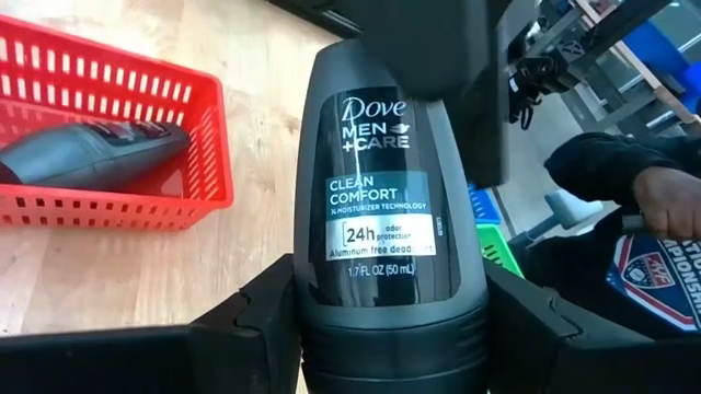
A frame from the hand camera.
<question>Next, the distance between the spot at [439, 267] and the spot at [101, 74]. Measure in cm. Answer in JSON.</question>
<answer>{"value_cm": 25.8}</answer>
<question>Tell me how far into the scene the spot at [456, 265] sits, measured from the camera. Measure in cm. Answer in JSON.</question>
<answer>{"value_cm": 8.1}</answer>
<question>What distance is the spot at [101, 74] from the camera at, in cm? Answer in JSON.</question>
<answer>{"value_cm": 23.1}</answer>
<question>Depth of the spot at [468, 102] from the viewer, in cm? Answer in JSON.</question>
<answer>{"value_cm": 11.1}</answer>
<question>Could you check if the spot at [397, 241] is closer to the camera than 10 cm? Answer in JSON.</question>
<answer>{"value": true}</answer>
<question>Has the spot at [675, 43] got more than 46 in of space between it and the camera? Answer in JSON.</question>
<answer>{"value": true}</answer>
